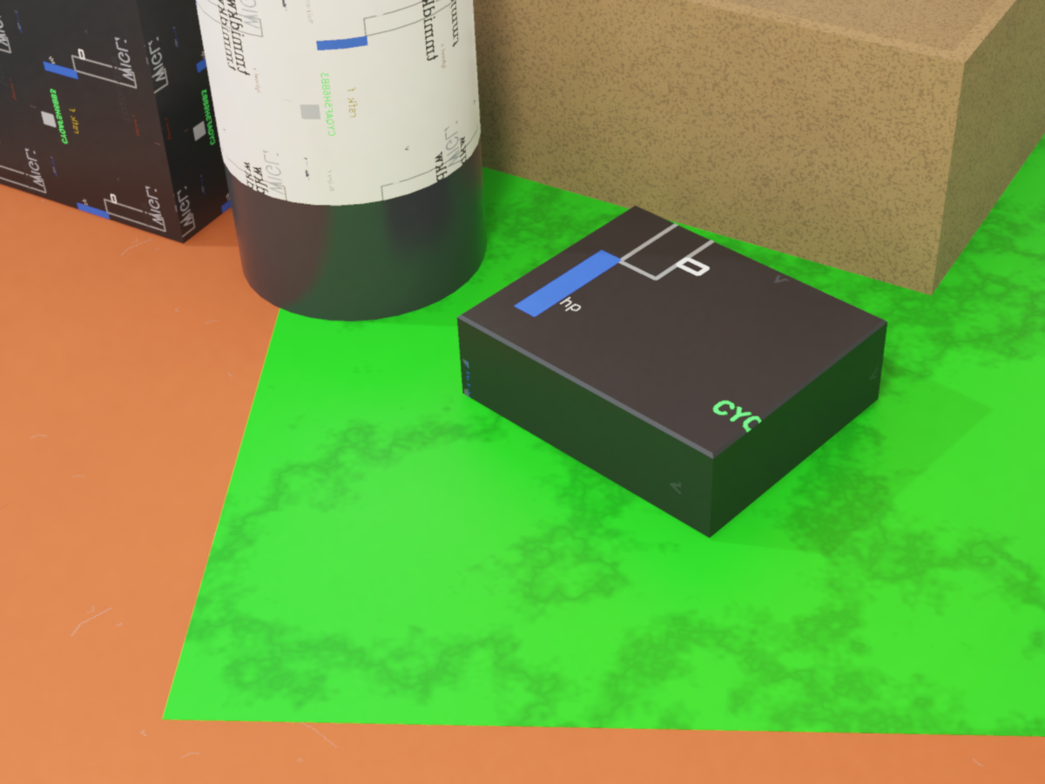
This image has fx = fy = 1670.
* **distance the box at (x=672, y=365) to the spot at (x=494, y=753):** 113 millimetres
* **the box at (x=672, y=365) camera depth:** 422 millimetres
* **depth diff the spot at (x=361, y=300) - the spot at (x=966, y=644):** 102 millimetres
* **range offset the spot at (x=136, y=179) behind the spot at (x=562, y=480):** 86 millimetres
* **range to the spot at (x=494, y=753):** 363 millimetres
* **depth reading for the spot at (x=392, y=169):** 460 millimetres
